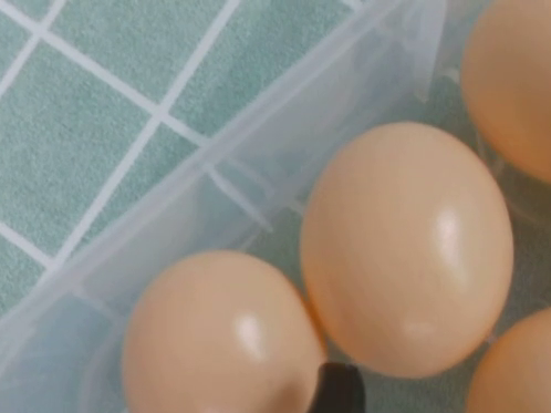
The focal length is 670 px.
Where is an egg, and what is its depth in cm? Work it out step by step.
Location: (407, 233)
Endpoints: (406, 123), (406, 377)
Size in pixels = 377 - 123 = 254 px
True size ~ 5.3 cm
Depth = focal length * true size / size in pixels = 670 * 5.3 / 254 = 14.0 cm
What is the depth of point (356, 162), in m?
0.138
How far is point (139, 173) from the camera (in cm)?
18.7
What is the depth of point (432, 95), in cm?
17.5
